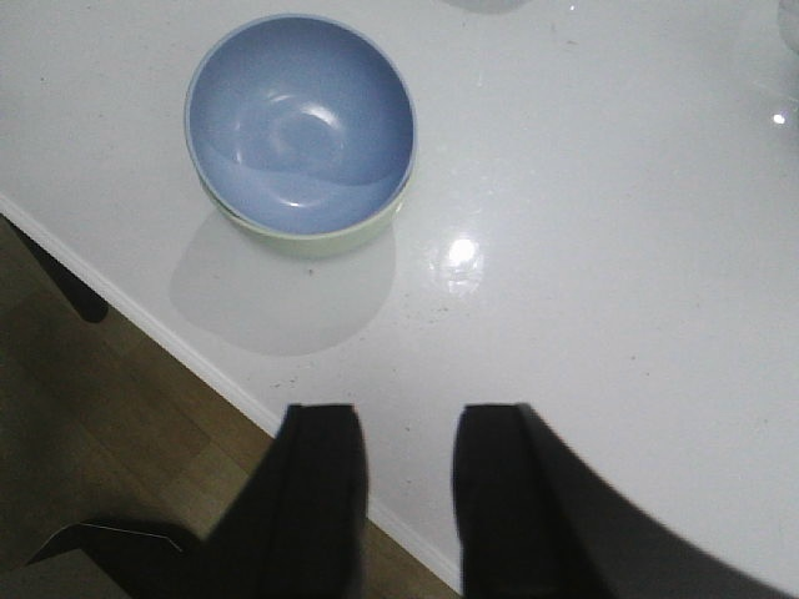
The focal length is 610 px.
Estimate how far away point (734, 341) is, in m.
0.39
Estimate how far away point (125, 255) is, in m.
0.40
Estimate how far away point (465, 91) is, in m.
0.49
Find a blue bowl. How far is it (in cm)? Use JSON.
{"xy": [301, 112], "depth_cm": 41.7}
